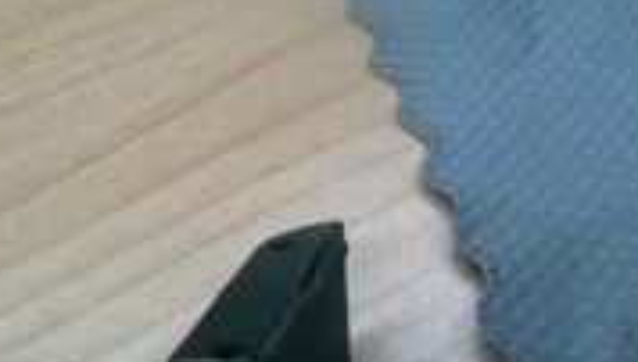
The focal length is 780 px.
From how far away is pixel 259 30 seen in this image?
0.490 feet

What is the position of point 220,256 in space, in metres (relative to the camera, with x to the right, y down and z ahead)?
(-0.014, 0.012, 0.123)

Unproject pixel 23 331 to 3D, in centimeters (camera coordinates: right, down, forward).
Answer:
(-4.2, 2.2, 12.0)

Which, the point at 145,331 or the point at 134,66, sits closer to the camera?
the point at 145,331

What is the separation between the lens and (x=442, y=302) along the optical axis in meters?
0.109

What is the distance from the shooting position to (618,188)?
10.3cm

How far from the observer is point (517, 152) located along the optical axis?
0.363 ft

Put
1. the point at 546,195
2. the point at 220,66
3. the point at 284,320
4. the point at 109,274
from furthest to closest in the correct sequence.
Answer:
the point at 220,66 → the point at 109,274 → the point at 546,195 → the point at 284,320

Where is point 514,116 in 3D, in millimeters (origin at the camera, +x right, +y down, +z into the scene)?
(30, -10, 116)

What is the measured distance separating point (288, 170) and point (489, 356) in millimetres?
47

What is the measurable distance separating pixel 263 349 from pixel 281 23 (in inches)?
3.60

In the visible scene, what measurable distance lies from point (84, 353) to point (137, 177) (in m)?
0.030

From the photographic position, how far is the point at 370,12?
5.82 inches

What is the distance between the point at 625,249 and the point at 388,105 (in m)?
0.052

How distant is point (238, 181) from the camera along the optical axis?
13.0 cm

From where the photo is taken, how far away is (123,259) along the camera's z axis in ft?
0.410

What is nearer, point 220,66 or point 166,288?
point 166,288

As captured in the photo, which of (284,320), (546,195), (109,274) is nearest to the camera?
(284,320)

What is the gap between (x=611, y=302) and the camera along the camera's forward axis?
3.62 inches

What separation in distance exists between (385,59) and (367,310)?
49mm

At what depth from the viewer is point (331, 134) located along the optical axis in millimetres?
133

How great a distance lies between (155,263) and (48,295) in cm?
1.6
